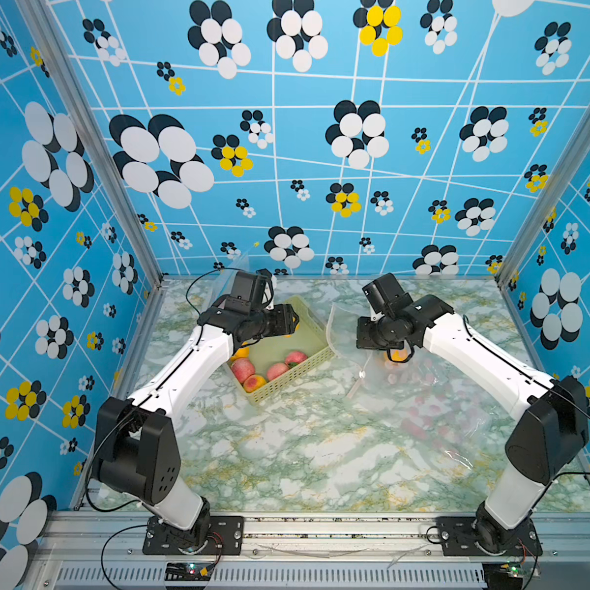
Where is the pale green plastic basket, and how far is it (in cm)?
(309, 336), 109.0 cm
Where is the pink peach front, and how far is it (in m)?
(278, 368), 0.937 m
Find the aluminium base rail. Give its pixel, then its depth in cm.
(101, 551), 68.0 cm
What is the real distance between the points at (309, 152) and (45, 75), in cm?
58.3
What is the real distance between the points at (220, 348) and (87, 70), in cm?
71.1
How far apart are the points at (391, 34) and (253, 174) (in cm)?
44.8
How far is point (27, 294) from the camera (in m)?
0.709
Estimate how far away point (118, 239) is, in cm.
104.2
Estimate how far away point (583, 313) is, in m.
0.916
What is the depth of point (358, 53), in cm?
78.1
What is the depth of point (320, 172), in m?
0.987
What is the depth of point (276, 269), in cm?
124.8
